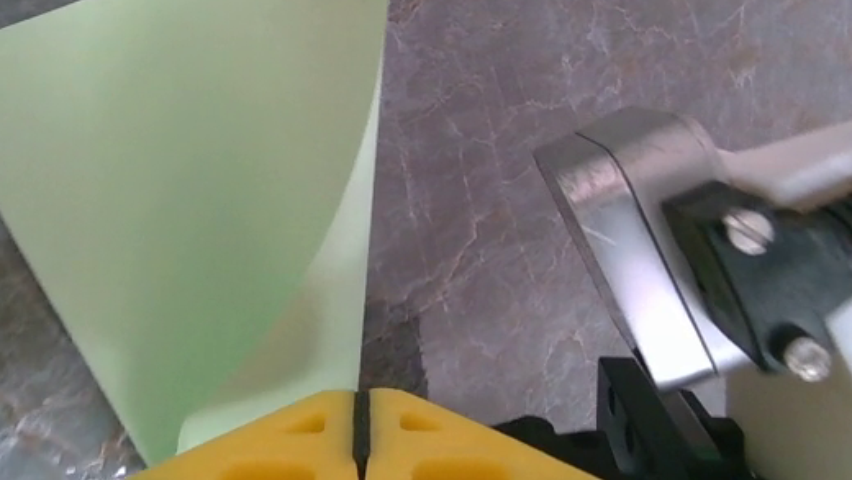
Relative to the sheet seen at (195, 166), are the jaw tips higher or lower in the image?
Lower.
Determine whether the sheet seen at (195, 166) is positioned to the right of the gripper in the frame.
no
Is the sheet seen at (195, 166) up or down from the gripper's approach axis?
Up.
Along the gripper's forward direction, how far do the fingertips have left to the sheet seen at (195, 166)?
Approximately 3.6 centimeters.
